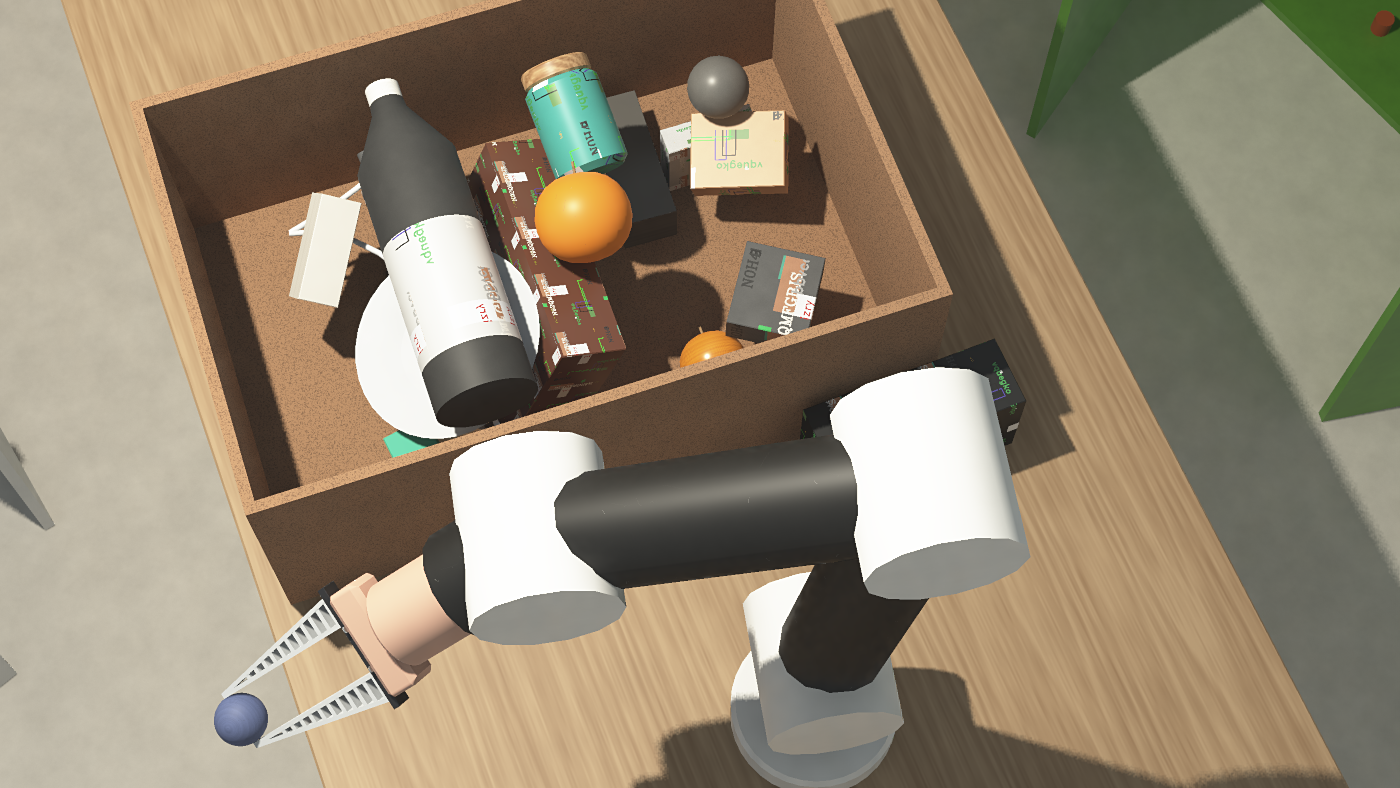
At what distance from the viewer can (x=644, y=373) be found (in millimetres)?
2051

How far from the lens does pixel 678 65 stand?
2142 mm

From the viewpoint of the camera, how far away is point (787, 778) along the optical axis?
1.87 m

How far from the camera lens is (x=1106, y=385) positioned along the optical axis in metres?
2.05

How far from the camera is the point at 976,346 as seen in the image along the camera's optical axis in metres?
1.96

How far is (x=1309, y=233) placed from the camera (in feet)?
10.30

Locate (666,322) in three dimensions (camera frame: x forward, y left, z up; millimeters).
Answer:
(2072, 31, 66)

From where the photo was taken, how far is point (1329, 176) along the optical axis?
10.423ft

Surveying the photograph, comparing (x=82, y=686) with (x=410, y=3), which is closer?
(x=410, y=3)

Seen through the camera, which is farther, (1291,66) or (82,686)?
(1291,66)

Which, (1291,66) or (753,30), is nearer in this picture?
(753,30)

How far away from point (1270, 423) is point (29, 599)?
5.462ft

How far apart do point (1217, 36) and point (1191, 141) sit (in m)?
0.18

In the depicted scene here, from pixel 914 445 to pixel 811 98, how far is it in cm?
73.6

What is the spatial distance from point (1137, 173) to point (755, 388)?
1452 mm

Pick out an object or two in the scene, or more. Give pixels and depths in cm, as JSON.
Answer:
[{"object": "block", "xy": [325, 249], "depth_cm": 195.1}, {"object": "ball", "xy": [240, 719], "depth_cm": 165.4}]

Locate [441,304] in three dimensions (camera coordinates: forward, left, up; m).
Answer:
(1.830, 0.212, 0.073)

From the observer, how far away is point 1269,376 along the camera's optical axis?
3050 millimetres
